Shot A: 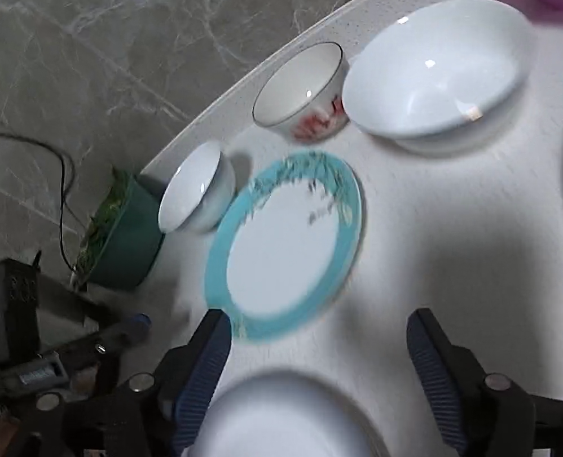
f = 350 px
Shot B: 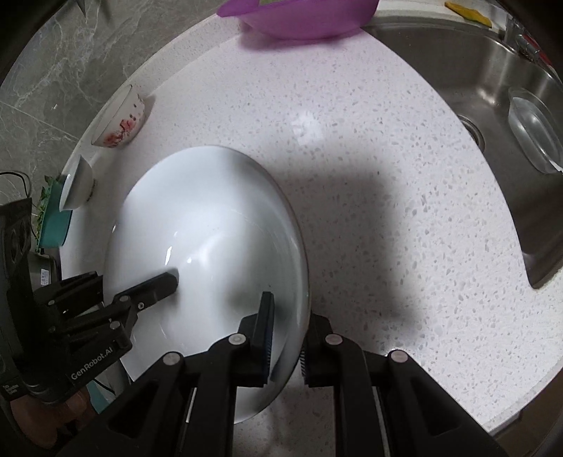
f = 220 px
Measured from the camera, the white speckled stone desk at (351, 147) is 142 millimetres away.
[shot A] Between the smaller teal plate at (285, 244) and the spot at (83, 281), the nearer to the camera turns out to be the smaller teal plate at (285, 244).
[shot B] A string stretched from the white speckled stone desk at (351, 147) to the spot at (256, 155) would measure 78 millimetres.
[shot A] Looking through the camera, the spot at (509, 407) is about 59 millimetres away.
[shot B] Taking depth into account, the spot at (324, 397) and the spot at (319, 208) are 132 millimetres apart.
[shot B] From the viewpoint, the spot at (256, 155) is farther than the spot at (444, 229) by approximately 57 millimetres.
